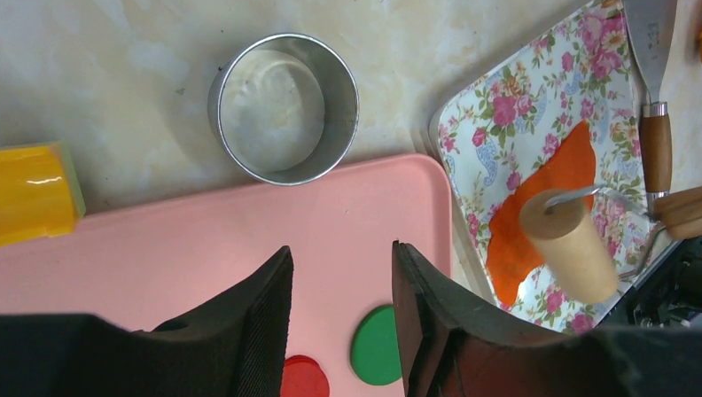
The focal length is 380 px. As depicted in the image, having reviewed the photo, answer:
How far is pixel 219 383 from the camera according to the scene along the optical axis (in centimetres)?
6.2

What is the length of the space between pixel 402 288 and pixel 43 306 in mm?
167

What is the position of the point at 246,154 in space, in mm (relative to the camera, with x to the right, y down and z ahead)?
(-56, -24, 206)

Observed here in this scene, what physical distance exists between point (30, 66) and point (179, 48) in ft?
0.195

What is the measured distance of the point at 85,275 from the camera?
0.179 m

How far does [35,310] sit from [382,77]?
0.713ft

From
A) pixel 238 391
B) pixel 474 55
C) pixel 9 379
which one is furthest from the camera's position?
pixel 474 55

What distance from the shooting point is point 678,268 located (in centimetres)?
46.5

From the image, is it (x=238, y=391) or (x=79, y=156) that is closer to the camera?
(x=238, y=391)

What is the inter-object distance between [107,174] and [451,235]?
21.3 centimetres

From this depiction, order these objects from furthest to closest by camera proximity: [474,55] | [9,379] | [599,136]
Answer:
1. [599,136]
2. [474,55]
3. [9,379]

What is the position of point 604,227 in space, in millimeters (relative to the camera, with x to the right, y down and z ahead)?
(260, 29, 390)

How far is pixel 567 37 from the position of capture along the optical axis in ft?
1.009

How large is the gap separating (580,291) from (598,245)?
0.132ft

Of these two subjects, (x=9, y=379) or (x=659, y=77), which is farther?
(x=659, y=77)

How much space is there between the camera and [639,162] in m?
0.373

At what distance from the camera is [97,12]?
0.539ft

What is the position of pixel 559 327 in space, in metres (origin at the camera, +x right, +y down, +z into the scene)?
(0.212, 0.131, 0.385)

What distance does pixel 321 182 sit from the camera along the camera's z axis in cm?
22.8

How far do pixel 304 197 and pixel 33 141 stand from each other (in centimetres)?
12.9

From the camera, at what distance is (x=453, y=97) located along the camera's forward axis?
24.9 cm

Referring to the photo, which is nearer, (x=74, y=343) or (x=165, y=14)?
(x=74, y=343)

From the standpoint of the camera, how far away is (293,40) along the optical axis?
183mm
